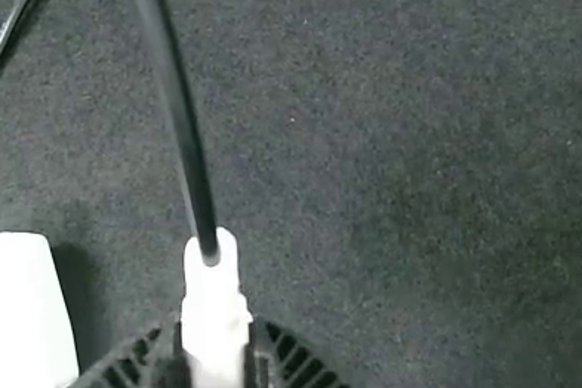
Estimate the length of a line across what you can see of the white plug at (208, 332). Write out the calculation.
Physical size: about 1.2 cm
Endpoints: (183, 333), (248, 332)
Size in the image = sqrt((248 - 183)^2 + (333 - 332)^2) = 65 px
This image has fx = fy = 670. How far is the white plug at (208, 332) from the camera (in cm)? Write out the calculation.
Depth = focal length * physical size / size in the image = 670 * 1.2 / 65 = 12.4 cm
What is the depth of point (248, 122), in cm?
20.3
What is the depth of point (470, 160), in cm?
18.0
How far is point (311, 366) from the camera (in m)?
0.115
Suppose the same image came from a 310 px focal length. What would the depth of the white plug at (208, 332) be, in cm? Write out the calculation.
Depth = focal length * physical size / size in the image = 310 * 1.2 / 65 = 5.7 cm
